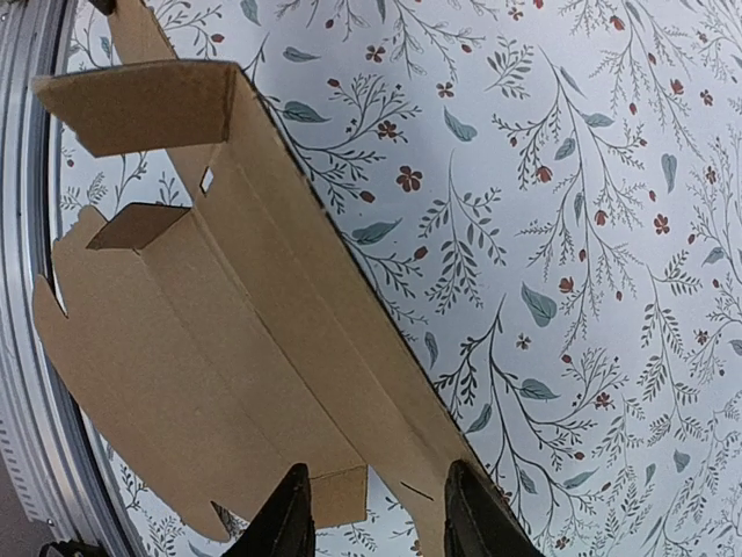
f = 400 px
Query: Figure out whether the cardboard at pixel column 233, row 304 lies left or right of the hand.
Result: left
Query: How much approach distance remains between the fingertips and the cardboard at pixel column 233, row 304? Roughly is fine.
Result: 15 cm
